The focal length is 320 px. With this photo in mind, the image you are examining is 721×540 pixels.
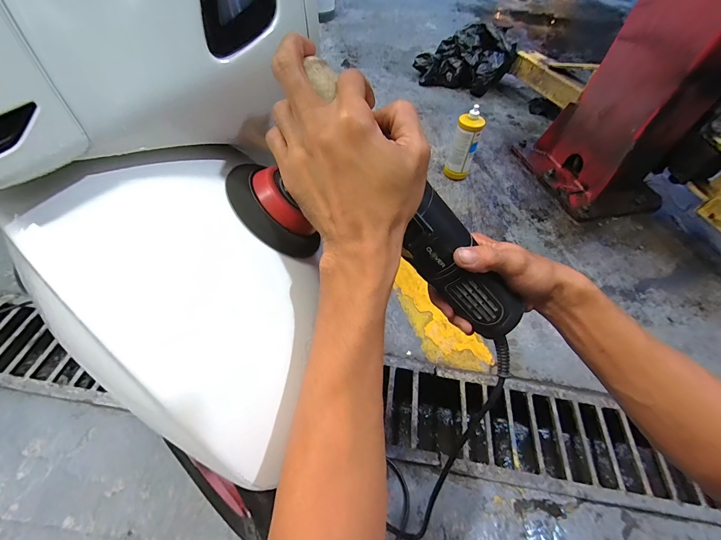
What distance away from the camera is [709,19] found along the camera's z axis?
0.710 metres

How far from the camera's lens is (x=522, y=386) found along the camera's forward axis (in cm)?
72.9

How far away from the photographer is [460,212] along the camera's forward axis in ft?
3.534

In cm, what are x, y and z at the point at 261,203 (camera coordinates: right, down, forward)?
(-8.2, -5.5, 26.8)

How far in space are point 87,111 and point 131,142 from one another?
2.9 centimetres

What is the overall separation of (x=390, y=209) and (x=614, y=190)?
1.208 meters

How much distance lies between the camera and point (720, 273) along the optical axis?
1.017 metres

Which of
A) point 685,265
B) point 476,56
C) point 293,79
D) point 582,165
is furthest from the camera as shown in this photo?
point 476,56

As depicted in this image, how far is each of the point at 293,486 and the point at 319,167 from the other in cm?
20.5

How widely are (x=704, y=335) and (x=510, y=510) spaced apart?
2.418ft

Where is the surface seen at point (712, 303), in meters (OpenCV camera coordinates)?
(1.022, 0.096, 0.942)

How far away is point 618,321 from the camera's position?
1.027 feet

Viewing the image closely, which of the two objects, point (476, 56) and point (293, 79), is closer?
point (293, 79)

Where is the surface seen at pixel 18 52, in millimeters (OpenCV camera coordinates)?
(-192, -122, 182)

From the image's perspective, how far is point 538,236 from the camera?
1016 millimetres

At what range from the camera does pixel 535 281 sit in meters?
0.300

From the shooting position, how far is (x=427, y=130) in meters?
1.345

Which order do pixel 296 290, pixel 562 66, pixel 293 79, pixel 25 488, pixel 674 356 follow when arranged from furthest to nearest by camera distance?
pixel 562 66
pixel 25 488
pixel 674 356
pixel 296 290
pixel 293 79

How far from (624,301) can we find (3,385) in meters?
1.508

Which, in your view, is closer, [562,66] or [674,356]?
[674,356]

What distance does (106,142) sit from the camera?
22.1 centimetres

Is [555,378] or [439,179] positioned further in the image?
[439,179]

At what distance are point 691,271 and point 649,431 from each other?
3.358 ft
